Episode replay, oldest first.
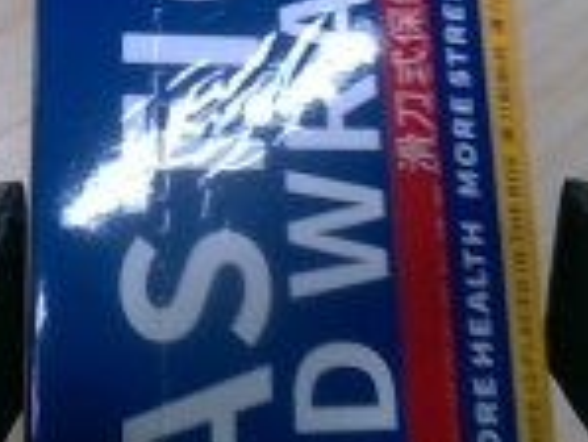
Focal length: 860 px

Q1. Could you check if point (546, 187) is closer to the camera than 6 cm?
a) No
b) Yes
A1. a

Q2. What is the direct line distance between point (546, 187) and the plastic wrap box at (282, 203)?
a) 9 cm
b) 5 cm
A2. a

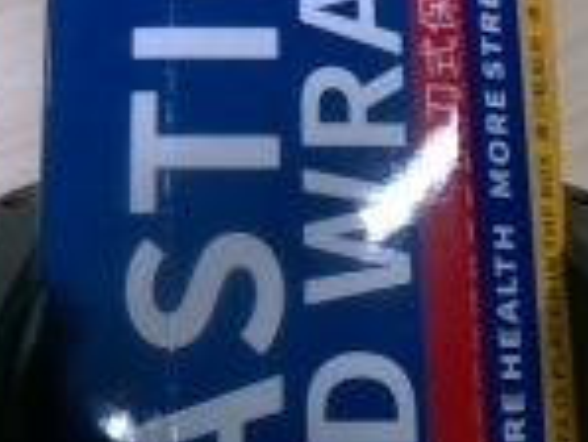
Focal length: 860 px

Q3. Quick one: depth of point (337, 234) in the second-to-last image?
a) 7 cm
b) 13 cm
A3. a

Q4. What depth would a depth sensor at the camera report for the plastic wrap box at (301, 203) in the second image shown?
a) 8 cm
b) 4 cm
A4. a

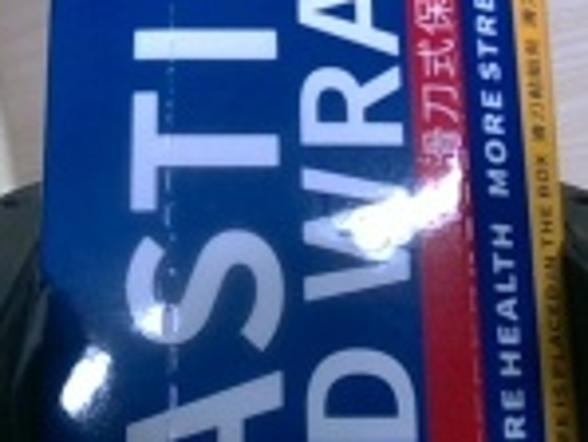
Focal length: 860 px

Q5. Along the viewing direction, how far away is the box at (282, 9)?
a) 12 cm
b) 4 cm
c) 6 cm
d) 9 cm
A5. d

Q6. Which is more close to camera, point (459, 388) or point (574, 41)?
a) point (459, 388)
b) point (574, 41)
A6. a

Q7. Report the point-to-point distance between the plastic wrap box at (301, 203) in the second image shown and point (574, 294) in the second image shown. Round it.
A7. 3 cm

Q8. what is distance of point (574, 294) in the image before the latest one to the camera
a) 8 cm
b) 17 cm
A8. a

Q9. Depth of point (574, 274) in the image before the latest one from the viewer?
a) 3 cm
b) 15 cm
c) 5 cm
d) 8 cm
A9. d

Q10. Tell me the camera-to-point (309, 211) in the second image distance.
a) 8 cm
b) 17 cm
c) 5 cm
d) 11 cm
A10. a

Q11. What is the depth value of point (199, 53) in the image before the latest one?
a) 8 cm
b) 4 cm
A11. a

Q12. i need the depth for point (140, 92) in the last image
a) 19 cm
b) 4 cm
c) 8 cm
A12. c

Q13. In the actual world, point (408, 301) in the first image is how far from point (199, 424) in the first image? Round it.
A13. 2 cm

